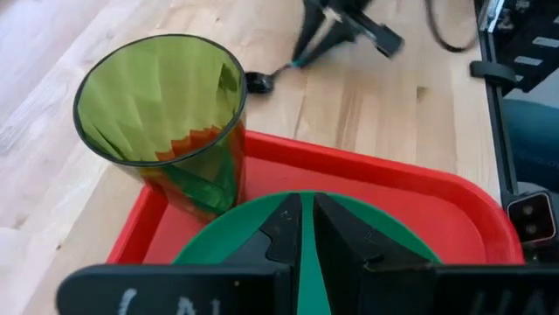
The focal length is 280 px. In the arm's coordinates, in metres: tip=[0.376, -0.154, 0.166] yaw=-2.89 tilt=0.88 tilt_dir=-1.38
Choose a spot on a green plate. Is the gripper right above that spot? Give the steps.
Green plate: at (224, 235)
Going straight down, the gripper lands at: (280, 274)
Offset right in the picture ≈ -0.050 m
Offset up in the picture ≈ 0.027 m
Picture right, in the arm's axes = (cos(yaw), sin(yaw)) = (cos(-2.89), sin(-2.89)) = (-0.969, -0.249)
Picture up, in the arm's axes = (-sin(yaw), cos(yaw)) = (0.249, -0.969)
Move = offset right × picture right + offset up × picture up = -0.050 × (-0.969, -0.249) + 0.027 × (0.249, -0.969) = (0.055, -0.014) m
Target = tip + move = (0.376, -0.154) + (0.055, -0.014) = (0.431, -0.168) m
Distance to move = √(0.055² + (-0.014)²) = 0.057 m
Lined up (within 0.02 m)? 0.057 ≥ 0.02, so no
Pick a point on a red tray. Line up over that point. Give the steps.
Red tray: at (447, 210)
Going straight down, the gripper lands at: (280, 274)
Offset right in the picture ≈ 0.167 m
Offset up in the picture ≈ 0.059 m
Picture right, in the arm's axes = (cos(yaw), sin(yaw)) = (cos(-2.89), sin(-2.89)) = (-0.969, -0.249)
Picture up, in the arm's axes = (-sin(yaw), cos(yaw)) = (0.249, -0.969)
Move = offset right × picture right + offset up × picture up = 0.167 × (-0.969, -0.249) + 0.059 × (0.249, -0.969) = (-0.147, -0.099) m
Target = tip + move = (0.376, -0.154) + (-0.147, -0.099) = (0.229, -0.253) m
Distance to move = √((-0.147)² + (-0.099)²) = 0.177 m
Lined up before the move (within 0.02 m)? 0.177 ≥ 0.02, so no
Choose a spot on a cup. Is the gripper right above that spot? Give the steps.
Cup: at (160, 117)
Going straight down, the gripper lands at: (280, 274)
Offset right in the picture ≈ -0.092 m
Offset up in the picture ≈ 0.088 m
Picture right, in the arm's axes = (cos(yaw), sin(yaw)) = (cos(-2.89), sin(-2.89)) = (-0.969, -0.249)
Picture up, in the arm's axes = (-sin(yaw), cos(yaw)) = (0.249, -0.969)
Move = offset right × picture right + offset up × picture up = -0.092 × (-0.969, -0.249) + 0.088 × (0.249, -0.969) = (0.111, -0.062) m
Target = tip + move = (0.376, -0.154) + (0.111, -0.062) = (0.487, -0.216) m
Distance to move = √(0.111² + (-0.062)²) = 0.127 m
Lined up (within 0.02 m)? 0.127 ≥ 0.02, so no
